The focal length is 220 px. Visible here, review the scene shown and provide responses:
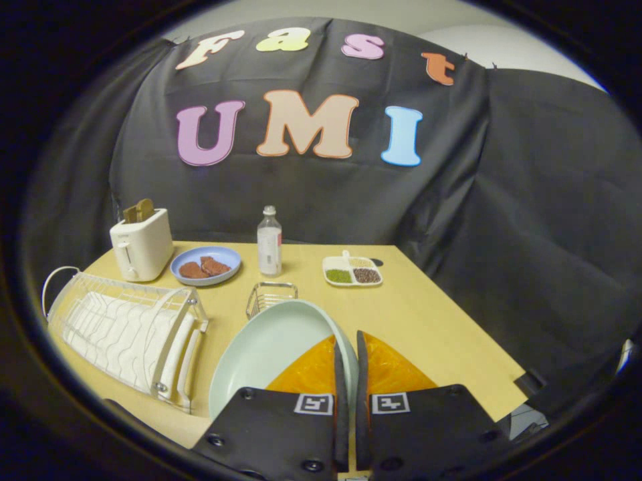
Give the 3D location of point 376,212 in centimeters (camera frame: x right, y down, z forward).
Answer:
(21.3, -12.6, 83.3)

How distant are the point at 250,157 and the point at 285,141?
5.62 inches

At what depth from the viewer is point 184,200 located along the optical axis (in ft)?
2.465

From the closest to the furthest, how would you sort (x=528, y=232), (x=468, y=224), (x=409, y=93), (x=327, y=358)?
(x=327, y=358) → (x=528, y=232) → (x=409, y=93) → (x=468, y=224)

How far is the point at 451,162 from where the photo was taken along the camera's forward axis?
0.773m

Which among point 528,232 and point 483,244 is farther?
point 483,244

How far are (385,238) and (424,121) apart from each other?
1.990 ft

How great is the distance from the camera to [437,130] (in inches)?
28.73

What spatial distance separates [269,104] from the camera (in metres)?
0.646

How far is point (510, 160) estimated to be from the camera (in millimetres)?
604

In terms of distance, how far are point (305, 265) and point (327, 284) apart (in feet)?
0.374

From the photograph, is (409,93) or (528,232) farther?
(409,93)

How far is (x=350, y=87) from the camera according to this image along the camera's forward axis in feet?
2.121

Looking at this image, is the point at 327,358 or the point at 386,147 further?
the point at 386,147

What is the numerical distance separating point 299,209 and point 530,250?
91.9cm

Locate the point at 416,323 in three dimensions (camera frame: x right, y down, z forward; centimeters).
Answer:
(20.1, 20.5, 40.8)

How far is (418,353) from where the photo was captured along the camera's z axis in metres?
0.320

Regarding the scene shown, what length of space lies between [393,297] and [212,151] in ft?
2.723

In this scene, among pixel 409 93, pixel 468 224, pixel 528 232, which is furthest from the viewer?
pixel 468 224

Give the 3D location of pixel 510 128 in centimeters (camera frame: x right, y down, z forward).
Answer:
(80.7, -60.4, 56.2)

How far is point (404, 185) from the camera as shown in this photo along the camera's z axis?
2.619 ft

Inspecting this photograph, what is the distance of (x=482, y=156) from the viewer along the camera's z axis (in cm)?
74.1

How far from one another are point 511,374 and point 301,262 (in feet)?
2.121
